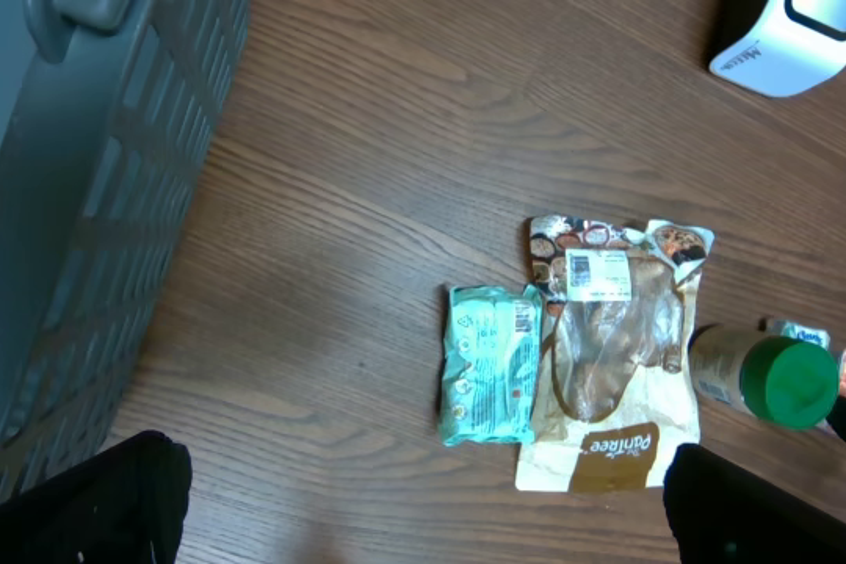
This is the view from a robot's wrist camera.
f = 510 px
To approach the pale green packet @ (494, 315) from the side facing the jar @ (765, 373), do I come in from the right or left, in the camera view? right
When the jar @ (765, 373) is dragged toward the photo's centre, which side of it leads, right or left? left
